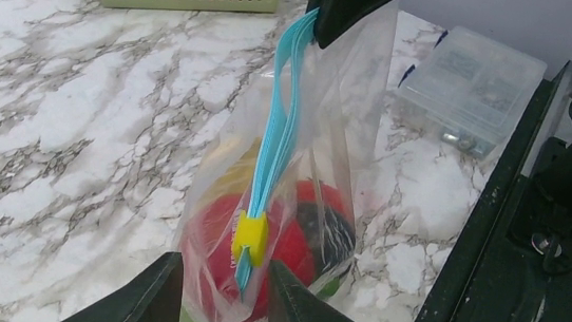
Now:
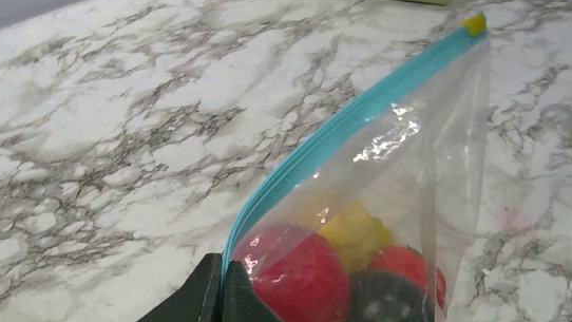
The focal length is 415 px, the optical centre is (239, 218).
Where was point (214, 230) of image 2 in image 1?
[80, 278]
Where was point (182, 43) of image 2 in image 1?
[8, 79]
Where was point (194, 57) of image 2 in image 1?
[26, 92]
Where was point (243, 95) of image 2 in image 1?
[88, 125]
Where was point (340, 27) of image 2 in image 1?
[178, 43]
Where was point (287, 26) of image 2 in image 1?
[124, 48]
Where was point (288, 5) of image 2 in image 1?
[122, 26]
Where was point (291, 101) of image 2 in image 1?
[141, 124]
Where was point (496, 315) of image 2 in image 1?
[374, 295]
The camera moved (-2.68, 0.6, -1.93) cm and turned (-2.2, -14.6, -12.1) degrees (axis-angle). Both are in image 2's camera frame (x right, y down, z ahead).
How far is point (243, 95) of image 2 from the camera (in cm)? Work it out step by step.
In image 1: (88, 125)
Lens distortion: small
With the camera's turn undone = (88, 125) rotated by (2.2, 14.6, 12.1) degrees = (221, 96)
Shift in x = 221 - 243 = -22 px
Pixels from centre = 221 - 239 = -18 px
Depth = (focal length * move right - pixels from centre * move ahead) / shift = (415 * (-2.68) - (-18) * (-1.93)) / (-22) = (-1112.2 - 34.74) / (-22) = -1146.94 / (-22) = 52.1 cm
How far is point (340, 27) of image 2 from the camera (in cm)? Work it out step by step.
In image 1: (178, 43)
Lens distortion: small
With the camera's turn undone = (178, 43) rotated by (2.2, 14.6, 12.1) degrees = (324, 25)
Shift in x = 324 - 340 = -16 px
Pixels from centre = 324 - 239 = 85 px
Depth = (focal length * move right - pixels from centre * move ahead) / shift = (415 * (-2.68) - 85 * (-1.93)) / (-16) = (-1112.2 - (-164.05)) / (-16) = -948.15 / (-16) = 59.3 cm
